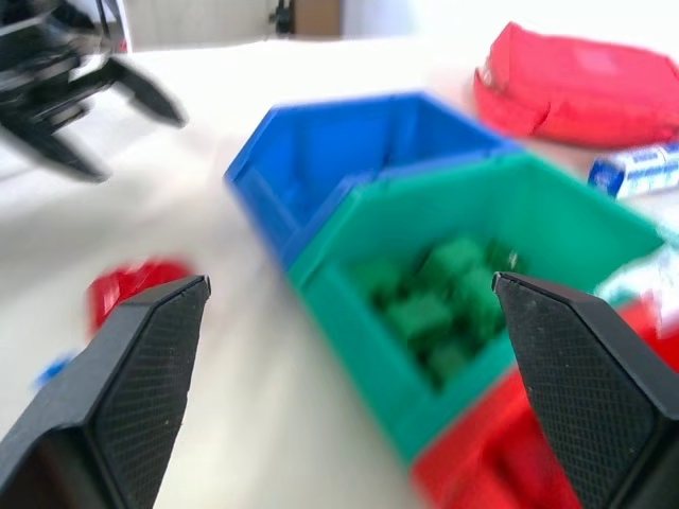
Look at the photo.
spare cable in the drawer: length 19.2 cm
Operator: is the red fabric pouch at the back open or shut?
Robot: It looks shut.
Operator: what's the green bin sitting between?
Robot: It's between a blue bin and a red bin.
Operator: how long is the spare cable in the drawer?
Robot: 19.2 cm
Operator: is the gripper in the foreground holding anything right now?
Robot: No, its jaws are open with nothing between them.
Operator: Out of the green bin located at 467,277 and the surface at 512,245, which one is the farther away?
Robot: surface at 512,245
Operator: How far do you reckon the surface at 479,493 is from the green bin located at 467,277? Answer in centimeters. Leave out the unit.
Robot: 11.8
Operator: More than 20 cm between the camera and the surface at 407,285?
Robot: Yes.
